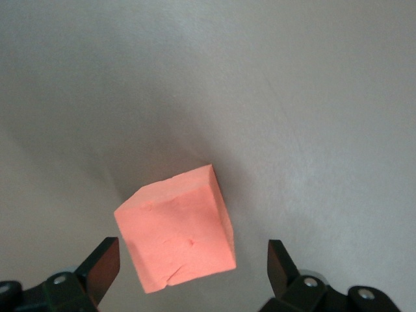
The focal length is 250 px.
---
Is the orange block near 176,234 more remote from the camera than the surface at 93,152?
No

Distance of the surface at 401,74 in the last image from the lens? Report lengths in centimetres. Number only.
18.8

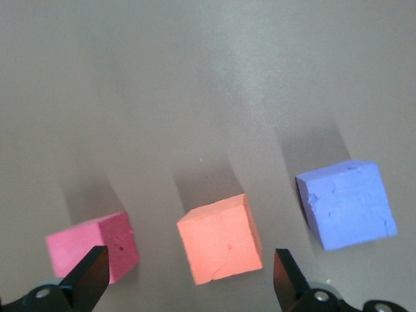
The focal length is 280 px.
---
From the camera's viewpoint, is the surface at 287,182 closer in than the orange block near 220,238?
No

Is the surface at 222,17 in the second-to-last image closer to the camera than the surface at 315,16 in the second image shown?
Yes

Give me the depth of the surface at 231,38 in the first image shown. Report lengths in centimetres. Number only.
19.0

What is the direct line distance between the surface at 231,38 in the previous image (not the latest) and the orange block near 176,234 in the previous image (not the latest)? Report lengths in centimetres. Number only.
14.7

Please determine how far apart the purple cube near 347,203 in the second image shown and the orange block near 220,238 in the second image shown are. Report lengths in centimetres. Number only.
11.1

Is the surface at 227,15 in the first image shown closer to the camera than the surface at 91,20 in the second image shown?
Yes

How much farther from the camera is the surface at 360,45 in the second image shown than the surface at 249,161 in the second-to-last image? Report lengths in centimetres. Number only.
7.6

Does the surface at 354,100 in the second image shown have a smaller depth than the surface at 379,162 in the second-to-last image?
No

